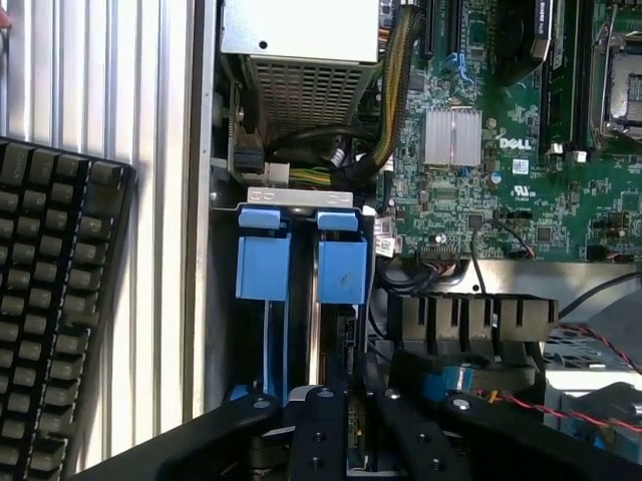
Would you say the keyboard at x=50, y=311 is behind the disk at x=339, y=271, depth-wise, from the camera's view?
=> Yes
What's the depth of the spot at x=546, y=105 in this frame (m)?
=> 0.310 m
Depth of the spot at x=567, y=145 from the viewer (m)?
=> 0.299 m
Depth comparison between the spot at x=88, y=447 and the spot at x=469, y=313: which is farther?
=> The spot at x=88, y=447
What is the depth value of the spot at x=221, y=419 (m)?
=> 0.096 m
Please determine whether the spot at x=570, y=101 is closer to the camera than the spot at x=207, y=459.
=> No
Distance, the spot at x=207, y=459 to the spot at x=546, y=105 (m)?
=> 0.342 m
